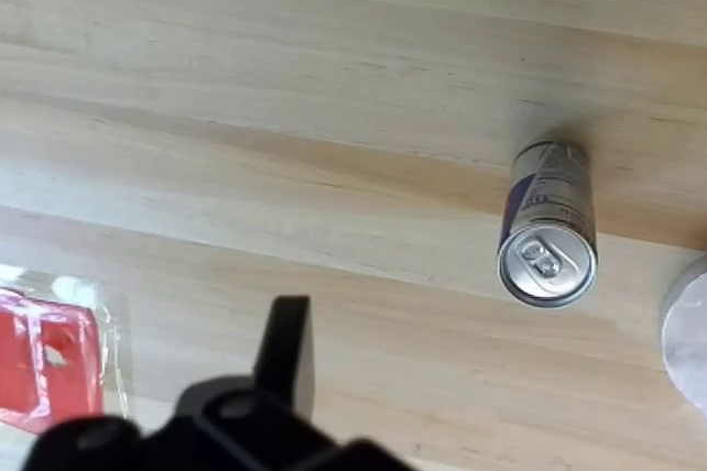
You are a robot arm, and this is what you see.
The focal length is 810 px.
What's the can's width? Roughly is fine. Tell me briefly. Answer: The can: about 50 mm.
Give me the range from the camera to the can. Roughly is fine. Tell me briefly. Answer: It's 437 mm away.
